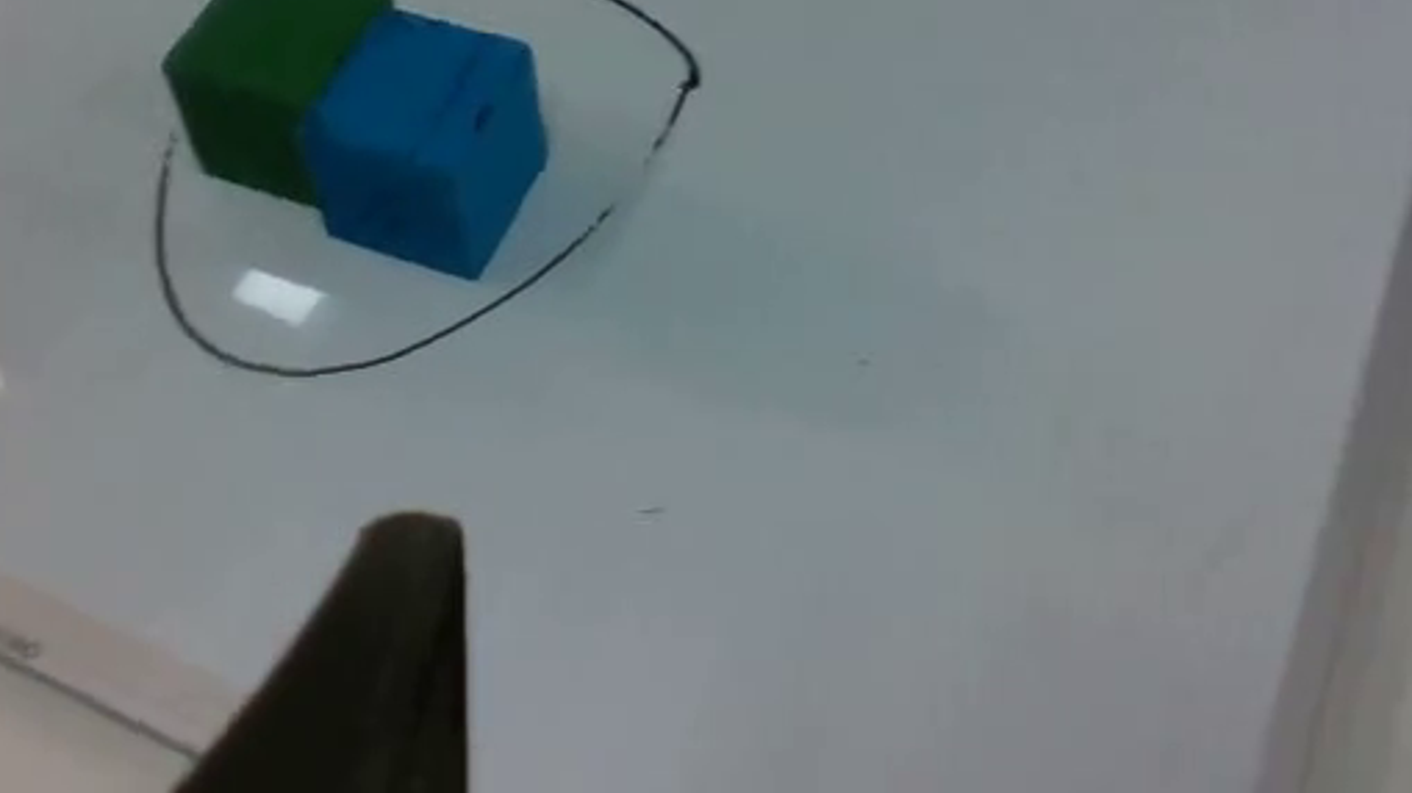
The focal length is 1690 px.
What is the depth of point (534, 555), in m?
0.422
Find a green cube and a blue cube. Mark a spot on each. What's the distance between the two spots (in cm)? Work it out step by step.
Green cube: at (251, 65), depth ≈ 47.0 cm
Blue cube: at (423, 148), depth ≈ 44.5 cm
Gap across the image ≈ 5.5 cm
Depth gap = 47.0 - 44.5 = 2.5 cm
Straight-line distance = √(gap across the image² + depth gap²) = √(5.5² + 2.5²) = 6.0 cm
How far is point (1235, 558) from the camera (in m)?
0.404
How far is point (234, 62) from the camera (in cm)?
47.2
